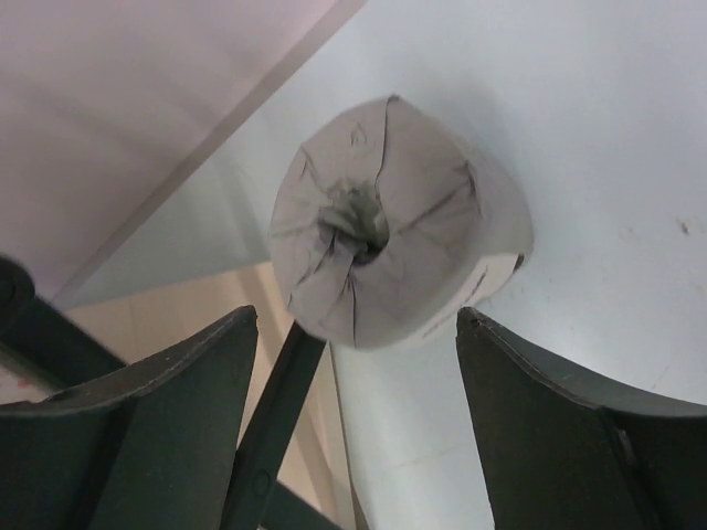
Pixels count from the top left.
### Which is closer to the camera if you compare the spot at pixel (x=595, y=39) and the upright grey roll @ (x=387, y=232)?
the upright grey roll @ (x=387, y=232)

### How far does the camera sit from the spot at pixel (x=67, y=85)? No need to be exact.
0.32 metres

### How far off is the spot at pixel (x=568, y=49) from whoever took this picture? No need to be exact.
0.24 metres

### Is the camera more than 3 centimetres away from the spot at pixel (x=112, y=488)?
yes

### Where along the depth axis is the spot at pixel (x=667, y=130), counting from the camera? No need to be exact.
0.21 metres

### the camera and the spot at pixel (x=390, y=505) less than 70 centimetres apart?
yes

